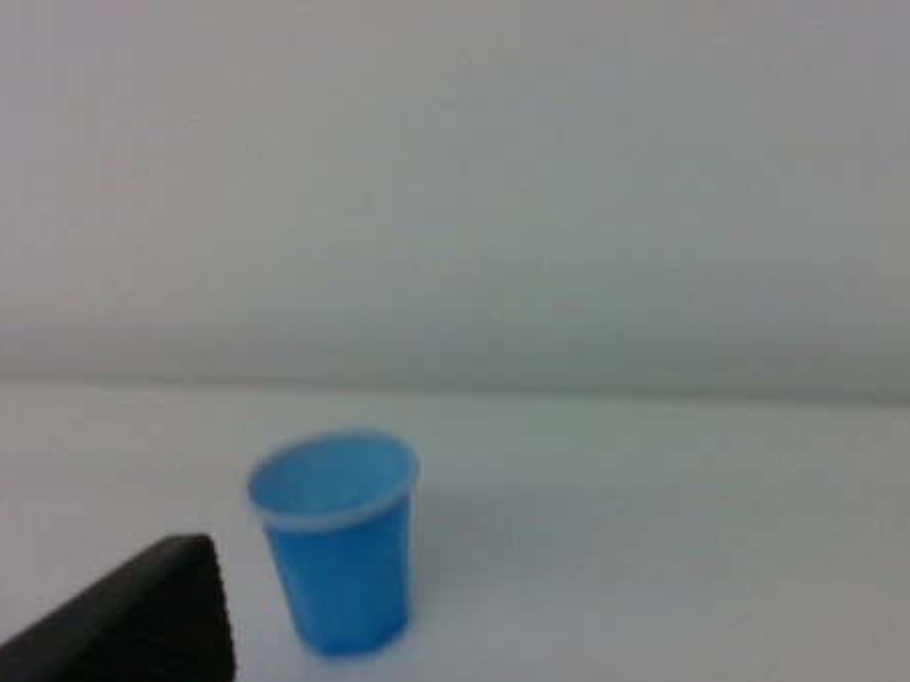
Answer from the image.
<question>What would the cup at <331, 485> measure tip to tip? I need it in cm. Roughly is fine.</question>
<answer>About 9 centimetres.</answer>
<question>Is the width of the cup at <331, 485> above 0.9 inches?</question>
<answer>yes</answer>
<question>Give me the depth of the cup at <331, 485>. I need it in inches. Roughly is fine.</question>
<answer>About 15 inches.</answer>
